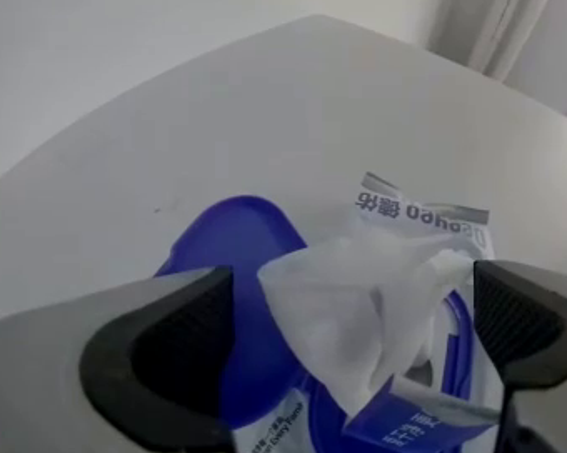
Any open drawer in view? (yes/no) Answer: no
